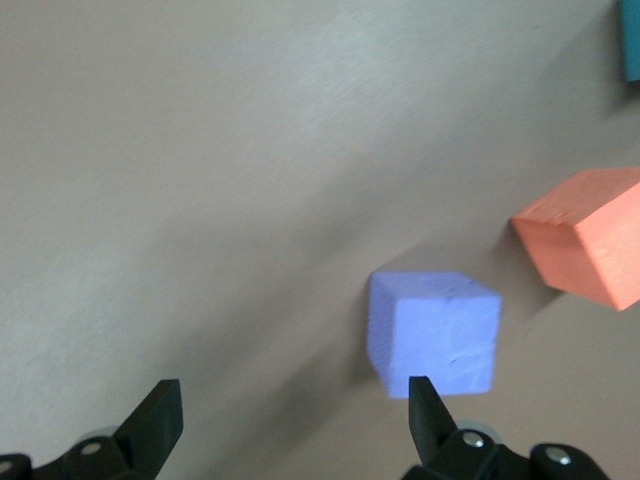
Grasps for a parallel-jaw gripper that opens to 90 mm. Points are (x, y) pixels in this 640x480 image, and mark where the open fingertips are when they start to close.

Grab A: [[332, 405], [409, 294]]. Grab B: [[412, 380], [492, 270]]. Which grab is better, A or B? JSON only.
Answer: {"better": "B", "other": "finger_hits_object"}

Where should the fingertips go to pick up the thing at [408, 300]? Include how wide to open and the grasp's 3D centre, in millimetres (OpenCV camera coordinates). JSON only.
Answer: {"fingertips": [[411, 379], [414, 268]], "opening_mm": 73, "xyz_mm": [57, 53, 243]}

